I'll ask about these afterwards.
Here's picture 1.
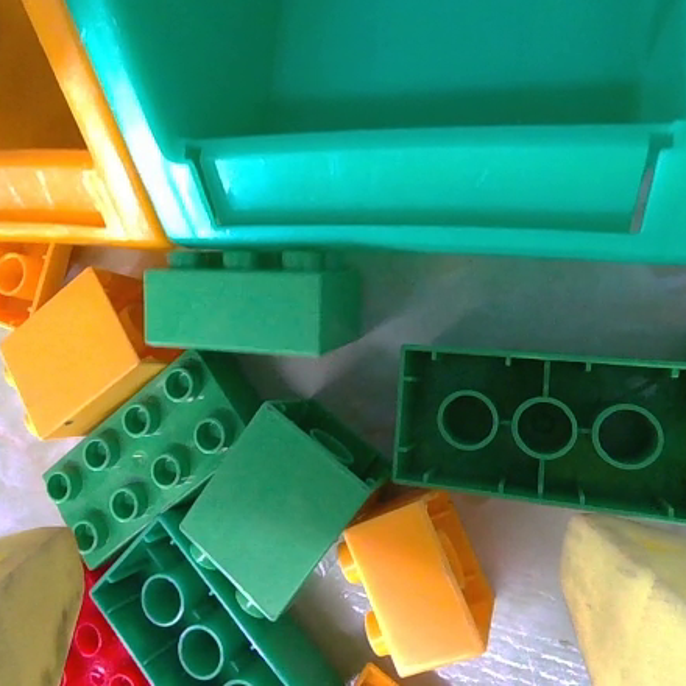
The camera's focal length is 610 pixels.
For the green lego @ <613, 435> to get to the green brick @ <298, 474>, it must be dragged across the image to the left.
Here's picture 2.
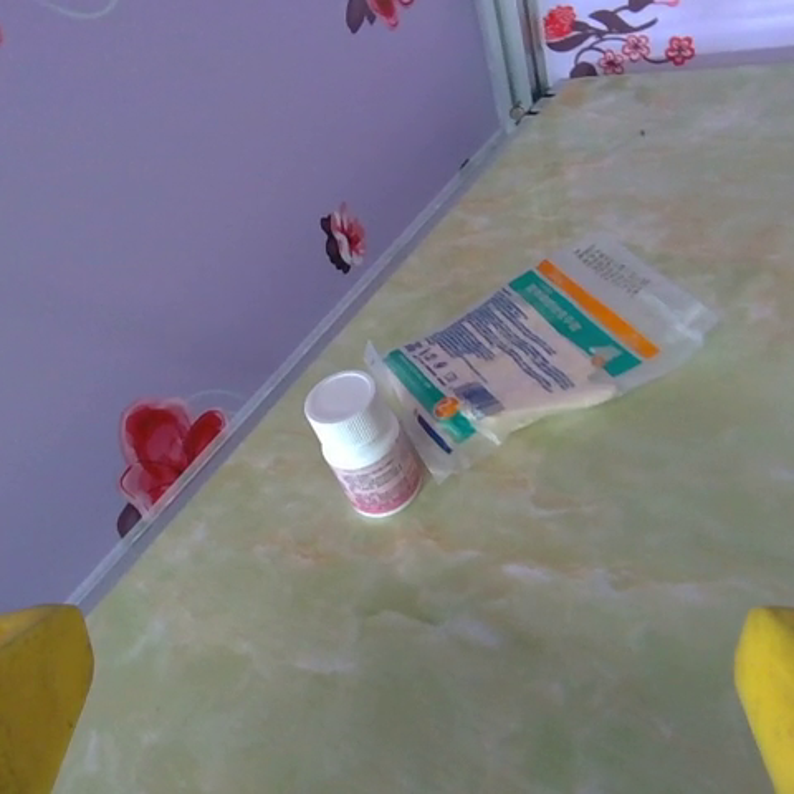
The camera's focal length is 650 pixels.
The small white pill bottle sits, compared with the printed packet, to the left in the photo.
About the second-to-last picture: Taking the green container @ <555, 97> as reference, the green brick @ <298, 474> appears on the left side in the photo.
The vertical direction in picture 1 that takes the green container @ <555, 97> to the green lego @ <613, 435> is down.
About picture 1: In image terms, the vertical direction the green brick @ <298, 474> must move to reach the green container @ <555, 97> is up.
